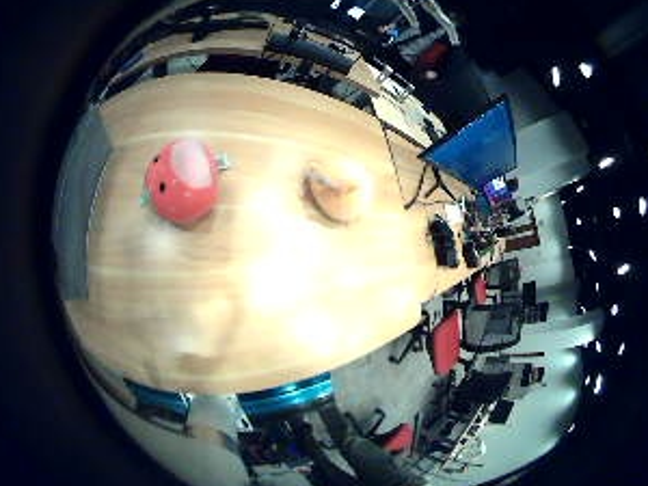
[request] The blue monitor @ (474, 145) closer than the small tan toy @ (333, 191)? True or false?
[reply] False.
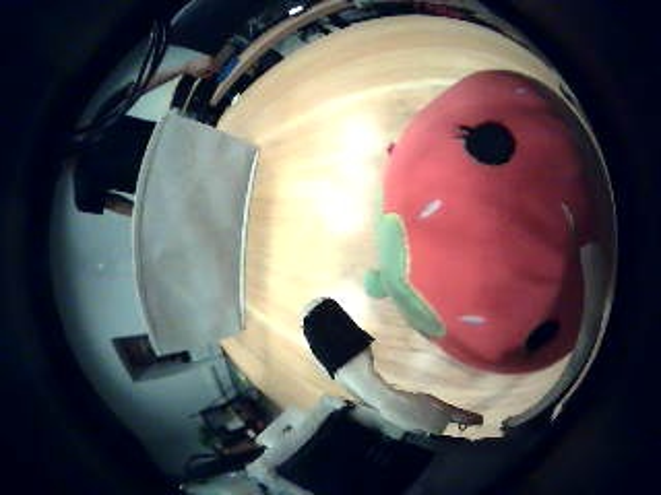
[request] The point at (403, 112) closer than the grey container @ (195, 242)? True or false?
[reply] True.
